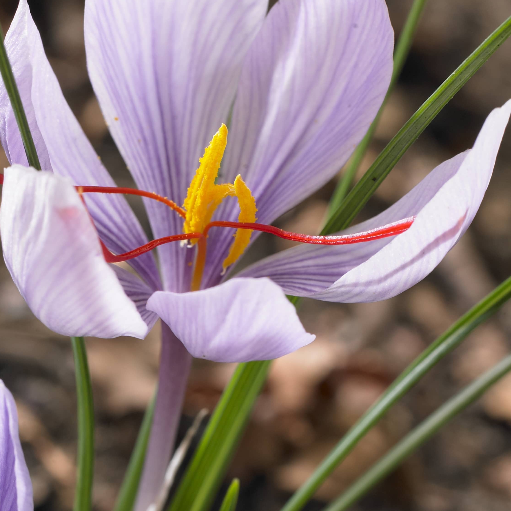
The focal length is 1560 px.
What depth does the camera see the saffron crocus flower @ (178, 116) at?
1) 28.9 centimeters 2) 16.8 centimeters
2
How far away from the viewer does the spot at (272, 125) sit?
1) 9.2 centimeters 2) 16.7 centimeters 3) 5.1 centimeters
2
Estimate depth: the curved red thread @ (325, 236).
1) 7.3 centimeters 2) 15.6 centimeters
2
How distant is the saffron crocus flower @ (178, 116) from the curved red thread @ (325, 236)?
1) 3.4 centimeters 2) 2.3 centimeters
2
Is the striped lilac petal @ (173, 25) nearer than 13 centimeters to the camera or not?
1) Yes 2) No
2
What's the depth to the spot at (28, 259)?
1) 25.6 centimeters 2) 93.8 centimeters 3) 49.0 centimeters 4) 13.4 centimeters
4
